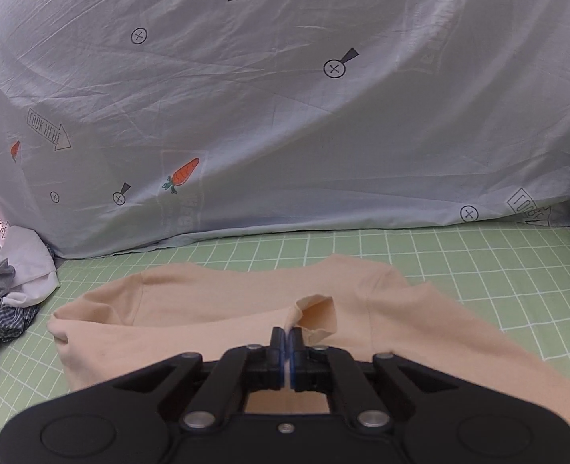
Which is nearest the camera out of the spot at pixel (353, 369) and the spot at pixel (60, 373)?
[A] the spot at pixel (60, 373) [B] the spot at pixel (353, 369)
B
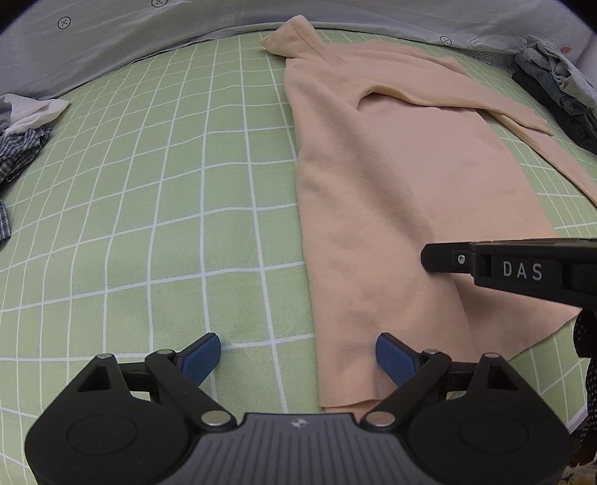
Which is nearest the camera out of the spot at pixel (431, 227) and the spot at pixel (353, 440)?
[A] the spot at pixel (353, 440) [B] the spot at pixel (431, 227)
A
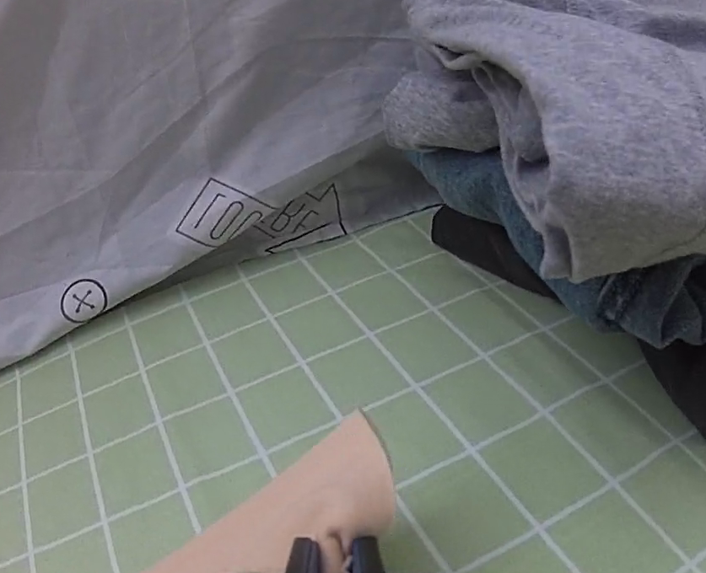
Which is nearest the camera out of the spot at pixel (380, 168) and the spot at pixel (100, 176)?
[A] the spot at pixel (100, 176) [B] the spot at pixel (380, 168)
A
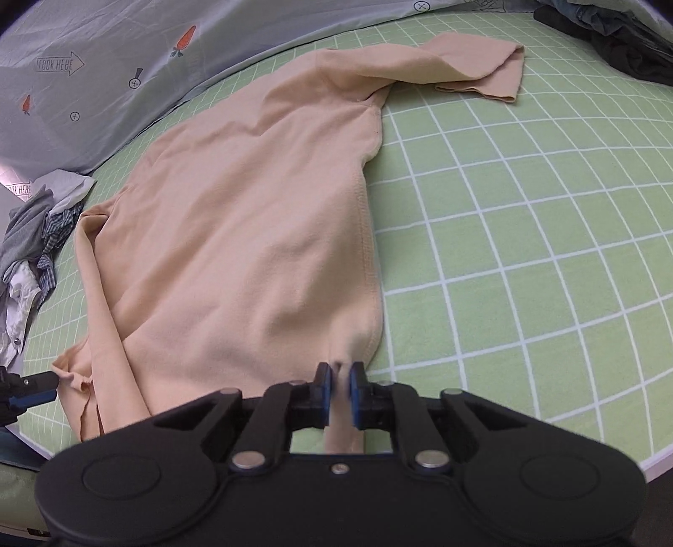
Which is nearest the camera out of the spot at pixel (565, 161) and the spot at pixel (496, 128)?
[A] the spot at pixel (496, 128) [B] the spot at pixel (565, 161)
B
